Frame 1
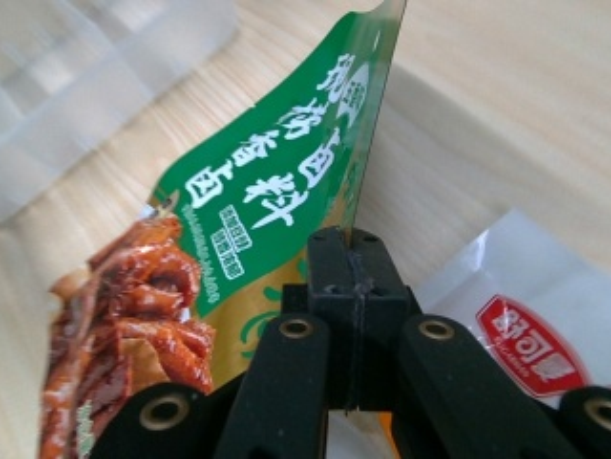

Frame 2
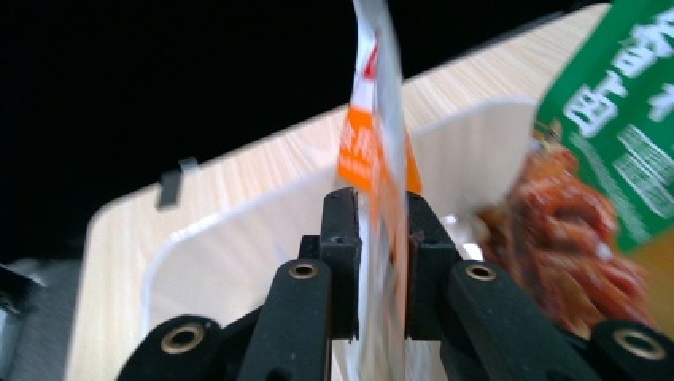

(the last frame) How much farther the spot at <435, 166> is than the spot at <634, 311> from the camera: 10.3 centimetres.
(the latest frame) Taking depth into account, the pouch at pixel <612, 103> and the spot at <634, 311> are 8.5 centimetres apart.
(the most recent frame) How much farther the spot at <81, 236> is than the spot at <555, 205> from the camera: 83.8 centimetres.
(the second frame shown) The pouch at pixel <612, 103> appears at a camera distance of 14.5 centimetres.
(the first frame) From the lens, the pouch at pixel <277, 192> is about 16.7 centimetres away.
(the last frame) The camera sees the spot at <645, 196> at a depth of 12.2 centimetres.
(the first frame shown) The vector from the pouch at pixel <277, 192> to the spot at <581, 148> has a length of 15.2 centimetres.
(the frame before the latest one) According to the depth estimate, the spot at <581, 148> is 20.3 centimetres from the camera.
